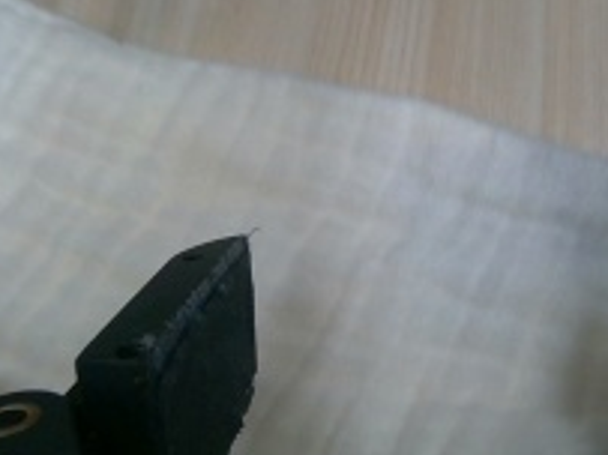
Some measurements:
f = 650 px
Question: Is the cloth at pixel (375, 315) in front of pixel (441, 40), as seen from the camera? Return a boolean.
Answer: true

Question: Is pixel (372, 211) in front of pixel (16, 40), as seen from the camera? Return a boolean.
Answer: true

Question: Is pixel (73, 208) in front of pixel (175, 450), as seen from the camera? Return a boolean.
Answer: false

Question: Where along the depth axis is pixel (142, 127), counting from the camera?
Answer: 5.9 in

Question: What is the depth value of pixel (247, 205)?
Answer: 5.5 in

Question: I'm wondering how far pixel (441, 40) is from the cloth at pixel (375, 315).
Answer: 2.8 in

